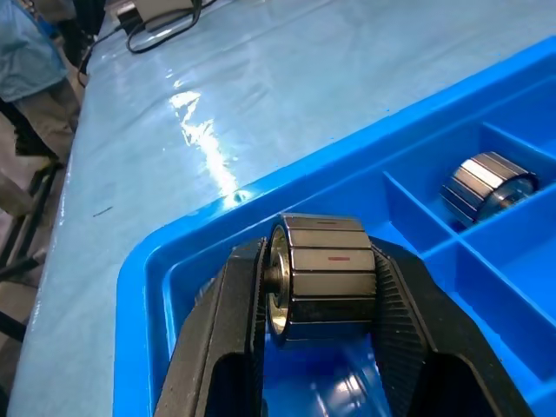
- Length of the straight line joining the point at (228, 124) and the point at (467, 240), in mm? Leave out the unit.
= 259
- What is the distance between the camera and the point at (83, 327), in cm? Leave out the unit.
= 21.2
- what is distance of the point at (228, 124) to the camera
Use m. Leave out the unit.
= 0.340
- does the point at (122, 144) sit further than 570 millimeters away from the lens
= no
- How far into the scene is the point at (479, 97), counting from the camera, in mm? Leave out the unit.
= 154
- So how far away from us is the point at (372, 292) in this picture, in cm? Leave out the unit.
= 8.1
